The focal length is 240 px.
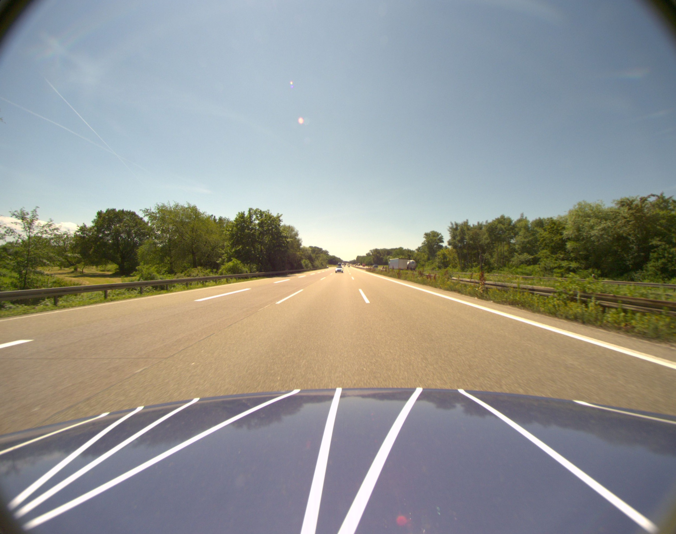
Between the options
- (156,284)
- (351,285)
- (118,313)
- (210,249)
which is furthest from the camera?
(210,249)

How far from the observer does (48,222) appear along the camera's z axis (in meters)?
21.4

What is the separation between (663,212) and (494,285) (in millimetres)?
27314

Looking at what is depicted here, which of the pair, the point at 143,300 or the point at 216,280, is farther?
the point at 216,280

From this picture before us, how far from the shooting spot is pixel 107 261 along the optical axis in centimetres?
6408

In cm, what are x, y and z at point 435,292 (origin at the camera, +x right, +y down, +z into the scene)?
(577, 137, 1426)

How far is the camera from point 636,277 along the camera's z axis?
2465cm

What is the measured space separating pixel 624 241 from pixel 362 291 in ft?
112

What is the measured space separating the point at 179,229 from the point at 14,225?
2267 cm

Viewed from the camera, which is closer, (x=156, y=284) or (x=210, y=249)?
(x=156, y=284)

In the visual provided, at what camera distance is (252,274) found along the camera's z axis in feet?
94.6

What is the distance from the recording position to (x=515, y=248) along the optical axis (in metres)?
45.3

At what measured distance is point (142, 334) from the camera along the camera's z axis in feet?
19.8

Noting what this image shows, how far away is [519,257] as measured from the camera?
1676 inches

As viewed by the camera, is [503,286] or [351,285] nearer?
[503,286]

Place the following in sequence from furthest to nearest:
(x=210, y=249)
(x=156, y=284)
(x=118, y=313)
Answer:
(x=210, y=249), (x=156, y=284), (x=118, y=313)

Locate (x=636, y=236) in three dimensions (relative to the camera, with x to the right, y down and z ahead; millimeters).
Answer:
(30713, -3419, 24516)

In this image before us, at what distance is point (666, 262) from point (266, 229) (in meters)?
46.4

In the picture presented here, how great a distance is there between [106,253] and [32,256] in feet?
184

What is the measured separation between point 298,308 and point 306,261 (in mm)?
67897

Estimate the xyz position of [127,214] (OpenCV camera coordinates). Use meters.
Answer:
(-63.45, -16.60, 71.04)

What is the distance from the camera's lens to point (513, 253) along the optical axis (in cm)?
4521

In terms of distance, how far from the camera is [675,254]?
22.3 m
